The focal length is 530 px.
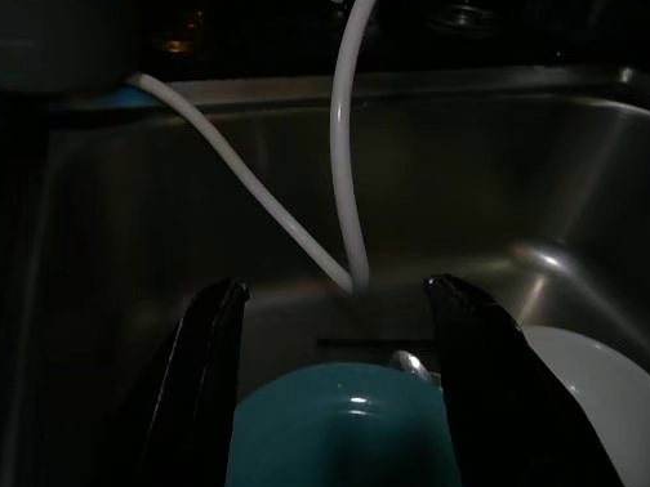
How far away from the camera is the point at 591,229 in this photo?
488mm

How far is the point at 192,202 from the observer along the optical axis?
374mm

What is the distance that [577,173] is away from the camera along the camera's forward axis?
476 mm

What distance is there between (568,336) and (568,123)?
18.3cm

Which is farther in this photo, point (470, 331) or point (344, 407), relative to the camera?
point (344, 407)

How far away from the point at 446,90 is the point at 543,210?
165 mm

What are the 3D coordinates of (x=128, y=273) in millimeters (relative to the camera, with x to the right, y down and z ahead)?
(-136, 21, 357)

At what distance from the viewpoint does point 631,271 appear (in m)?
0.469

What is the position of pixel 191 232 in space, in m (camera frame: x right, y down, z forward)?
(-0.099, -0.008, 0.386)

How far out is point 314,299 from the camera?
457mm

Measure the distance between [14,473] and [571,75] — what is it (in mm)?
477

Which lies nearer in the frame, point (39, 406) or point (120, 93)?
point (39, 406)

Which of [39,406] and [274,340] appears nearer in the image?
[39,406]

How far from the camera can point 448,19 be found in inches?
17.53

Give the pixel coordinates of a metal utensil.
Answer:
(410,367)

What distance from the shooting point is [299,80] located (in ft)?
1.217

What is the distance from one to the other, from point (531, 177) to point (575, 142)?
46 millimetres

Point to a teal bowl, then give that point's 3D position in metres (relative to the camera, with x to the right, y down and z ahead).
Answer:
[342, 455], at (0.012, 0.143, 0.356)

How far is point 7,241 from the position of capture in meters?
0.225
